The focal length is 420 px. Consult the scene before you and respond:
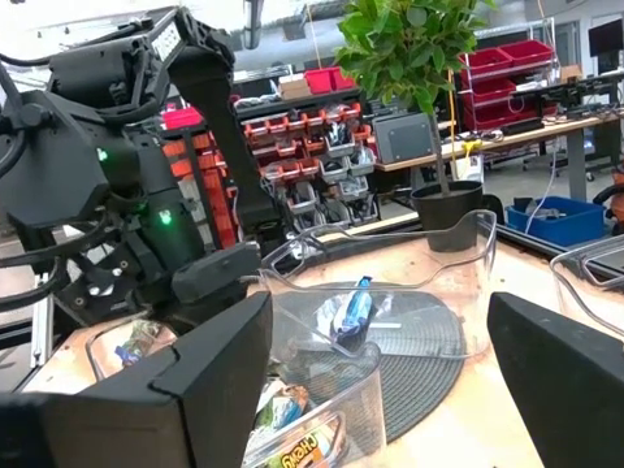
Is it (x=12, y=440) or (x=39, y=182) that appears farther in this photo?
(x=39, y=182)

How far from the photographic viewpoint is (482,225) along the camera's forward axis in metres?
0.683

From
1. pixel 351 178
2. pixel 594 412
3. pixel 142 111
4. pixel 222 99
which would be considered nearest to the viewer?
pixel 594 412

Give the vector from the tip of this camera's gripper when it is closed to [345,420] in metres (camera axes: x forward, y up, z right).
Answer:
(0.195, -0.117, 0.006)

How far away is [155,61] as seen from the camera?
0.341 m

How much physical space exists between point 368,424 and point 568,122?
116.83 inches

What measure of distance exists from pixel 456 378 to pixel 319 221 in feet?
7.073

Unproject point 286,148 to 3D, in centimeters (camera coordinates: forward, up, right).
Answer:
(238.5, 48.0, -13.8)

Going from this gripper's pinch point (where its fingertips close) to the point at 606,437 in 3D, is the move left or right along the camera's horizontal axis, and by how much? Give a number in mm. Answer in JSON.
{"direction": "right", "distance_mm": 29}

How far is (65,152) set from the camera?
0.257 meters

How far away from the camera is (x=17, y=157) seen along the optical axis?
0.846 feet

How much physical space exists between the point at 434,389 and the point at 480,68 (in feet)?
17.416

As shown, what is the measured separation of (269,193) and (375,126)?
1825mm

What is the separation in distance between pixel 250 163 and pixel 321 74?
71.00 inches

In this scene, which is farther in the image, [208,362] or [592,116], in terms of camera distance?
[592,116]

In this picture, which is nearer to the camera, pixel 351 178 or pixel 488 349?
pixel 488 349

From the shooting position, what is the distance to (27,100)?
268 mm

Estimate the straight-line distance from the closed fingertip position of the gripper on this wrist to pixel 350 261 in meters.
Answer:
0.657

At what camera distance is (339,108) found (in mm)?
2318

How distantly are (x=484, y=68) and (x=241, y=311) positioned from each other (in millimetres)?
5568

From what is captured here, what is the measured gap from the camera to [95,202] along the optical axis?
25.9 cm

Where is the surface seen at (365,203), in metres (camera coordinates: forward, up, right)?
(2.502, 0.183, 0.327)

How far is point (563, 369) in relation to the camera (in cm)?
7.3

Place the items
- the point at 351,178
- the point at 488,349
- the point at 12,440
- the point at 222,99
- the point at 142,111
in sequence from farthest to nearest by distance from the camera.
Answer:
the point at 351,178, the point at 222,99, the point at 488,349, the point at 142,111, the point at 12,440

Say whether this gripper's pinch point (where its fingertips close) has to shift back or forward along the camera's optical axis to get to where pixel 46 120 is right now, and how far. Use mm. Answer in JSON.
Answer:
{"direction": "forward", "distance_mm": 148}

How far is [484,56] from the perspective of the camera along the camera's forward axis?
5.002 metres

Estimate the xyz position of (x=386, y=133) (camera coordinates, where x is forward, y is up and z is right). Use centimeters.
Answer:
(240.0, 58.1, 43.5)
